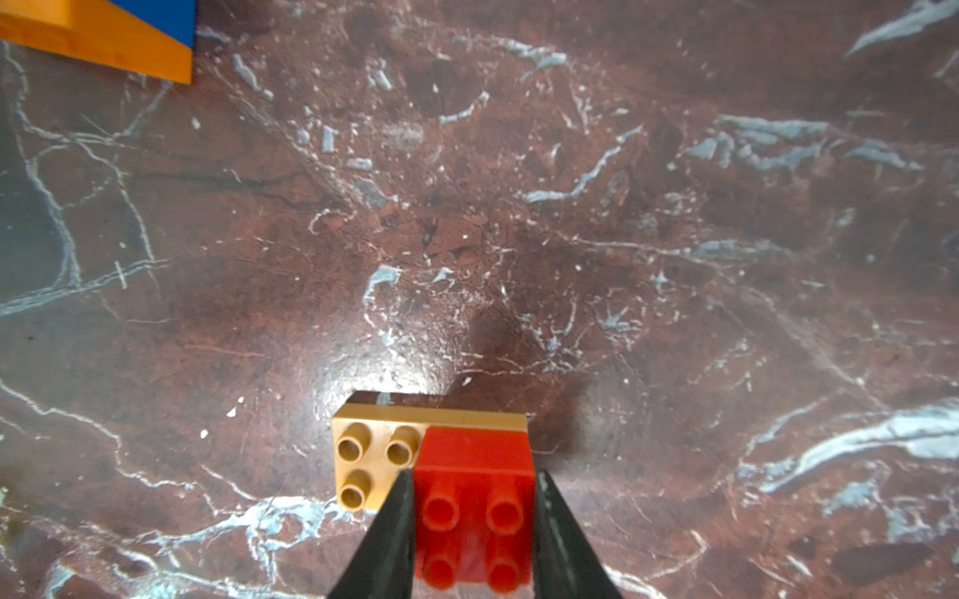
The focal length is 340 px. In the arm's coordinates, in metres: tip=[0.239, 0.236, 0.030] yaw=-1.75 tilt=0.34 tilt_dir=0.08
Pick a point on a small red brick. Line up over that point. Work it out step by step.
Small red brick: pixel (474, 498)
Going straight down, the gripper lands at: (473, 486)
Offset right in the image ≈ 0.001 m
Offset up in the image ≈ 0.003 m
Image right, in the arm's axes = (cos(yaw), sin(yaw)) = (cos(-1.75), sin(-1.75)) = (-0.178, -0.984)
Image up, in the arm's axes = (-sin(yaw), cos(yaw)) = (0.984, -0.178)
Move = offset right · image right + offset up · image up = 0.001 · (-0.178, -0.984) + 0.003 · (0.984, -0.178) = (0.003, -0.002) m
New position = tip + move = (0.239, 0.236) + (0.003, -0.002) = (0.242, 0.234) m
Distance to move = √(0.003² + (-0.002)²) = 0.004 m
Lined up to begin with (within 0.02 m)? 0.004 < 0.02, so yes
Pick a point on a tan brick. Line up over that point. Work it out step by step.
Tan brick: pixel (363, 455)
Going straight down, the gripper lands at: (473, 486)
Offset right in the image ≈ -0.036 m
Offset up in the image ≈ -0.001 m
Image right, in the arm's axes = (cos(yaw), sin(yaw)) = (cos(-1.75), sin(-1.75)) = (-0.178, -0.984)
Image up, in the arm's axes = (-sin(yaw), cos(yaw)) = (0.984, -0.178)
Move = offset right · image right + offset up · image up = -0.036 · (-0.178, -0.984) + (-0.001) · (0.984, -0.178) = (0.005, 0.036) m
New position = tip + move = (0.239, 0.236) + (0.005, 0.036) = (0.244, 0.272) m
Distance to move = √(0.005² + 0.036²) = 0.036 m
Lined up to begin with (within 0.02 m)? 0.036 ≥ 0.02, so no
